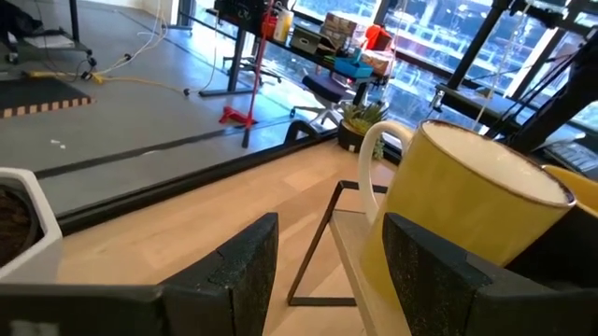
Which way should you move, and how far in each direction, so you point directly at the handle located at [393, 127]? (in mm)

54 millimetres right, 12 millimetres up.

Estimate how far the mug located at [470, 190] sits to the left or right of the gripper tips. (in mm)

74 millimetres right.

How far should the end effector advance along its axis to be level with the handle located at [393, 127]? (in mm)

113 millimetres.

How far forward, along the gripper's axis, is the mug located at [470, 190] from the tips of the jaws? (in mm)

41 millimetres.

